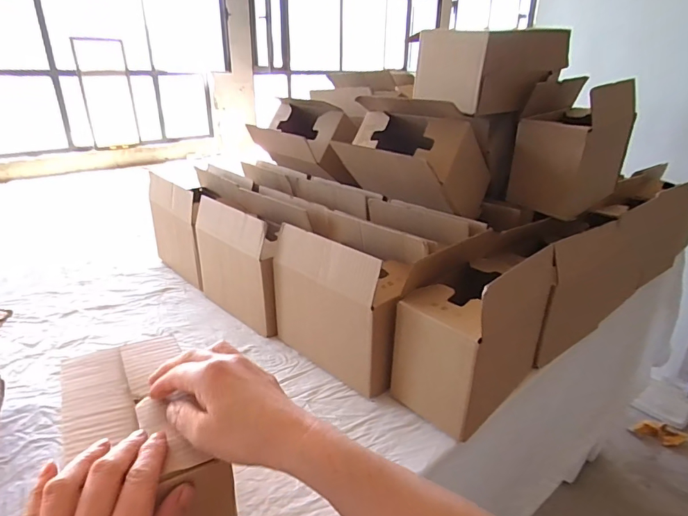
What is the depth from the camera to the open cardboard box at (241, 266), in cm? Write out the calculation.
Edge pixels: (202, 197), (274, 335)
Real size across the line of sight: about 30.7 cm
Size in pixels = sqrt((274 - 202)^2 + (335 - 197)^2) = 156 px
Focal length: about 430 px
Distance = focal length * real size / size in pixels = 430 * 30.7 / 156 = 84.6 cm
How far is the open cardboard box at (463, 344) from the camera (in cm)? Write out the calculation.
Edge pixels: (558, 227), (395, 399)
Real size across the line of sight: about 35.9 cm
Size in pixels = sqrt((558 - 395)^2 + (399 - 227)^2) = 237 px
Distance = focal length * real size / size in pixels = 430 * 35.9 / 237 = 65.1 cm
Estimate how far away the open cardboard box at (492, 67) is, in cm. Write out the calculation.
Edge pixels: (416, 67), (568, 65)
Real size across the line of sight: about 29.7 cm
Size in pixels = sqrt((568 - 416)^2 + (67 - 65)^2) = 152 px
Distance = focal length * real size / size in pixels = 430 * 29.7 / 152 = 84.0 cm
